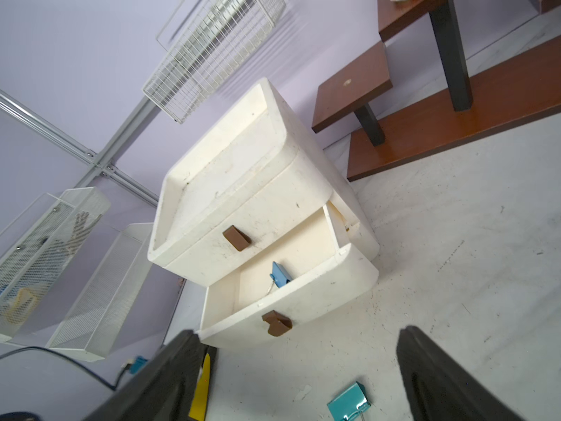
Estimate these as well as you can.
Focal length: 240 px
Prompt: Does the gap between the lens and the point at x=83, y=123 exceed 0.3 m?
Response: Yep

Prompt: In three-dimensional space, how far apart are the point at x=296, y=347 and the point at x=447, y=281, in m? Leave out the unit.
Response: 0.257

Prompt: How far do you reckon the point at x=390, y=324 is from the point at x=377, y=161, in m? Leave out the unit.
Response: 0.298

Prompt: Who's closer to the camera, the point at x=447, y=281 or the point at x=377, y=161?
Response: point at x=447, y=281

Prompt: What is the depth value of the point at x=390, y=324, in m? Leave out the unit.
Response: 0.323

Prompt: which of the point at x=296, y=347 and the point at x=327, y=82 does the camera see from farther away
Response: point at x=327, y=82

